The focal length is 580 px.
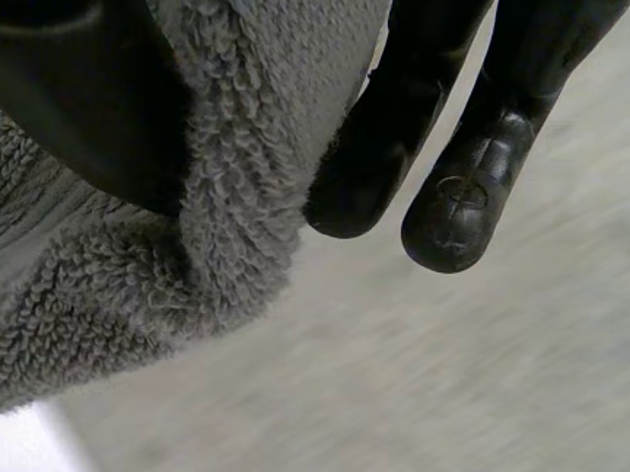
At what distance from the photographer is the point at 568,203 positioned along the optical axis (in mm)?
540

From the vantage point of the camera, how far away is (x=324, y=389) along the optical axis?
0.548 m

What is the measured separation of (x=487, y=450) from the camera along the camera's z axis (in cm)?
52.1

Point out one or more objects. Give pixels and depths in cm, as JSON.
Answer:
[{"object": "rough grey wall", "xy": [506, 439], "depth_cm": 52.0}]

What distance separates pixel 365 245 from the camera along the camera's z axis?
1.843ft

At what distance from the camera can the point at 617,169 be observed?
537 millimetres

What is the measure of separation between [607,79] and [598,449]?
330 millimetres

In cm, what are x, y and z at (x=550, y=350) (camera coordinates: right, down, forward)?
(21.0, 10.3, 52.5)

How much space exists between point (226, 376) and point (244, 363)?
0.022 m

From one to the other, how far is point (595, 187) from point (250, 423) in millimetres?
389

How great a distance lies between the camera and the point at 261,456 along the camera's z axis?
54.8 centimetres

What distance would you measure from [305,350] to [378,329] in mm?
73

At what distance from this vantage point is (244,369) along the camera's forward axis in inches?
22.10

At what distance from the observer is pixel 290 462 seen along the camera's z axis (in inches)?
21.41

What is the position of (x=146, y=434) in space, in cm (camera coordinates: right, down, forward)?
(-17.3, 20.4, 56.7)
